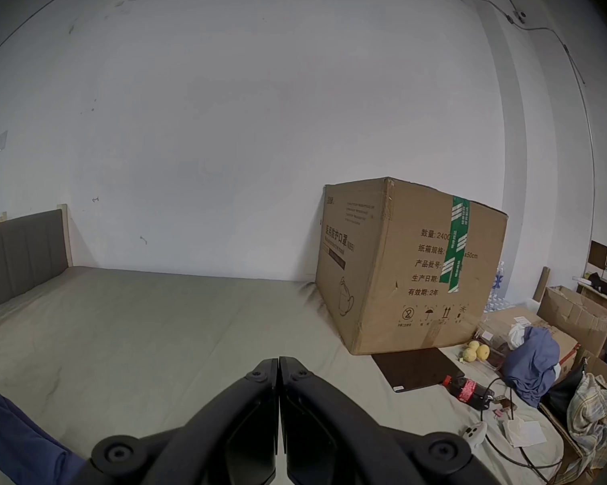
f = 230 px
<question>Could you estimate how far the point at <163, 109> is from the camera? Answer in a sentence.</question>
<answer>The camera's distance to the point at <163, 109> comes out to 0.884 m.</answer>
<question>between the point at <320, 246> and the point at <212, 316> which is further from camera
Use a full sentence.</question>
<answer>Comparing the point at <212, 316> and the point at <320, 246>, the more distant object is the point at <320, 246>.</answer>
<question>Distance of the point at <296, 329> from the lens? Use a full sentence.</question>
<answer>From where the picture was taken, the point at <296, 329> is about 0.708 m away.</answer>
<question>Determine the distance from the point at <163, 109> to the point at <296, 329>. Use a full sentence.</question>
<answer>distance from the point at <163, 109> to the point at <296, 329> is roughly 1.194 m</answer>
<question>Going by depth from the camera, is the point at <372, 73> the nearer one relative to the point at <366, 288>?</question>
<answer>no</answer>
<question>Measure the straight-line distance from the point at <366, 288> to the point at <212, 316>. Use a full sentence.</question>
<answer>The 3D distance between the point at <366, 288> and the point at <212, 316> comes to 0.513 m.</answer>
